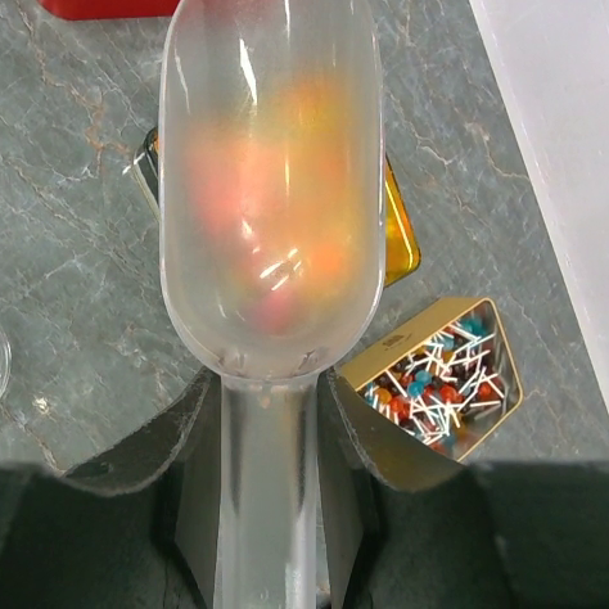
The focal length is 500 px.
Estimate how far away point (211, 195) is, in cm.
12.4
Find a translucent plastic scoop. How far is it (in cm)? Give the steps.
Location: (273, 237)
Edges: (166, 300), (377, 300)
Apparent size = 377 - 166 = 211 px
Actual size ≈ 5.6 cm
Depth = focal length × actual size / apparent size = 500 × 5.6 / 211 = 13.3 cm
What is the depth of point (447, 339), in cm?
46.4
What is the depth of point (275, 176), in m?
0.123
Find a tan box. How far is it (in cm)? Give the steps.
Location: (436, 346)
Edges: (407, 323), (485, 436)
Apparent size = √((485 - 407)² + (436 - 323)²) = 137 px
Actual size ≈ 12.9 cm
Depth = focal length × actual size / apparent size = 500 × 12.9 / 137 = 47.1 cm
